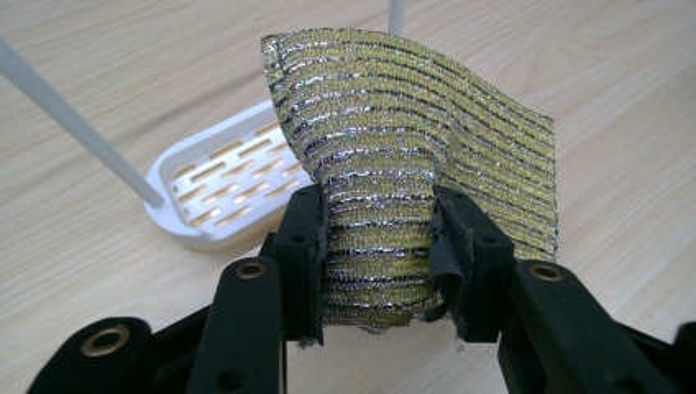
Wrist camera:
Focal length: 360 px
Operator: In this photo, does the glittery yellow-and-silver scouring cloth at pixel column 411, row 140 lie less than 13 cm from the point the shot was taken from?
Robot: yes
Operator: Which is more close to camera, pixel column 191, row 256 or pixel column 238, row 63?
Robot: pixel column 191, row 256
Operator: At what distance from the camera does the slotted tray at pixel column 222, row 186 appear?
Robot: 21.1 cm
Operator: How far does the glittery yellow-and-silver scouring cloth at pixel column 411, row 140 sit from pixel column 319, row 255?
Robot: 4.3 cm
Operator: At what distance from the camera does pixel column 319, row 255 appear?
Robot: 8.0 cm
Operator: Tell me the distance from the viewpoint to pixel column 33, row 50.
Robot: 28.8 cm
